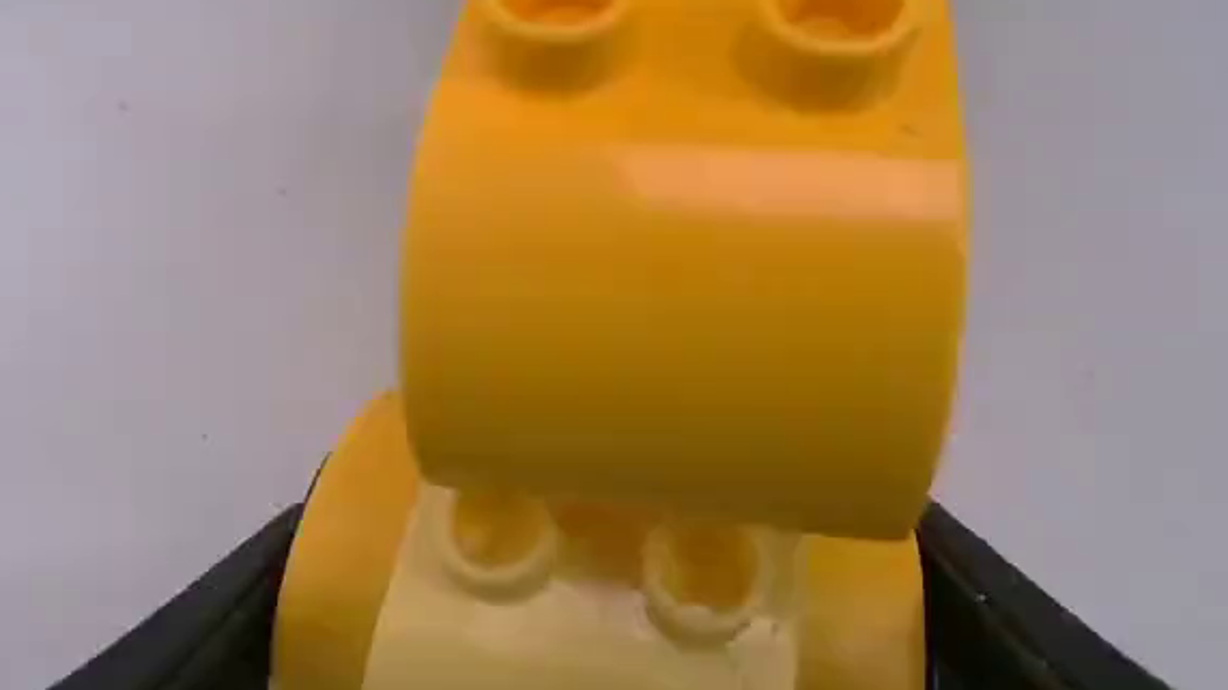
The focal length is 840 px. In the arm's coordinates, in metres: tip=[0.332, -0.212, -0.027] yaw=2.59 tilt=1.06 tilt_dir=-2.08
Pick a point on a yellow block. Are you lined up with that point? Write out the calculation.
Yellow block: at (687, 237)
Spot straight below the gripper: (601, 540)
Offset right in the picture ~ 0.010 m
Offset up in the picture ~ 0.001 m
Picture right, in the arm's axes = (cos(yaw), sin(yaw)) = (cos(2.59), sin(2.59)) = (-0.852, 0.524)
Picture up, in the arm's axes = (-sin(yaw), cos(yaw)) = (-0.524, -0.852)
Move = offset right * picture right + offset up * picture up = 0.010 * (-0.852, 0.524) + 0.001 * (-0.524, -0.852) = (-0.009, 0.004) m
Goal = tip + move = (0.332, -0.212) + (-0.009, 0.004) = (0.323, -0.208) m
Length of the move = sqrt((-0.009)**2 + 0.004**2) = 0.010 m
Lined up (within 0.02 m)? 0.010 < 0.02, so yes
